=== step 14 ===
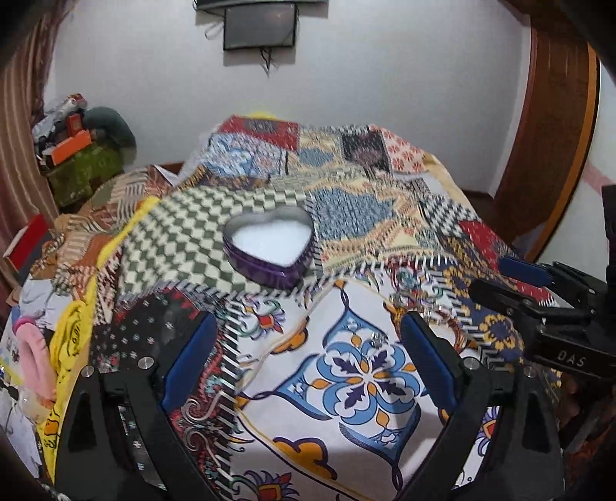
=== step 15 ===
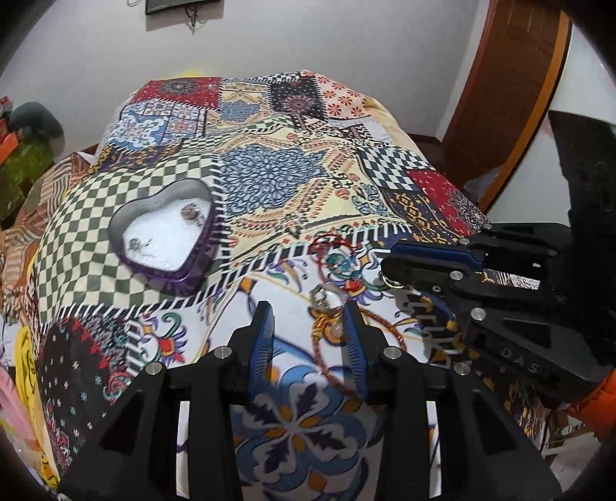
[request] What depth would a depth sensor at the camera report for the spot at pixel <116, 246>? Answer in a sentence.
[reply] The camera is 141 mm from the spot at pixel <116, 246>.
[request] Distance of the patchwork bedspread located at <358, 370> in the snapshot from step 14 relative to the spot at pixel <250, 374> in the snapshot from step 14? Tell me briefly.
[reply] approx 77 mm
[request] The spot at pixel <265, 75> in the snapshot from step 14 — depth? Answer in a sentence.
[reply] The camera is 1079 mm from the spot at pixel <265, 75> in the snapshot from step 14.
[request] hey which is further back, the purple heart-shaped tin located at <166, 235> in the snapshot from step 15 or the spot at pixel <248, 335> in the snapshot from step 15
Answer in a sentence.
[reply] The purple heart-shaped tin located at <166, 235> in the snapshot from step 15 lies farther out.
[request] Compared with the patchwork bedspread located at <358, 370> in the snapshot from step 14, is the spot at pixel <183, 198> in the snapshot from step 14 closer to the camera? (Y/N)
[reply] N
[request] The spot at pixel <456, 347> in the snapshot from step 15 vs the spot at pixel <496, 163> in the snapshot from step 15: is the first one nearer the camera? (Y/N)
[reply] Y
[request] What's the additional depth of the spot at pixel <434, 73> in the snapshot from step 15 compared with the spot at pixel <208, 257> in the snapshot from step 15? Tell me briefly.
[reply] 1108 mm farther.
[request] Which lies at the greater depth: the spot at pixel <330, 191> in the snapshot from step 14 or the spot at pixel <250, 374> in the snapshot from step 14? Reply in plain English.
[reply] Farther: the spot at pixel <330, 191> in the snapshot from step 14
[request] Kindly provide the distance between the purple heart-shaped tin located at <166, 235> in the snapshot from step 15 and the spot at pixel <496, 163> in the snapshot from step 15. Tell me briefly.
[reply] 1943 mm
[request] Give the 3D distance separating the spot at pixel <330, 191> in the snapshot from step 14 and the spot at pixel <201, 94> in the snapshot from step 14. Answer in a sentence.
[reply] I get 1302 mm.
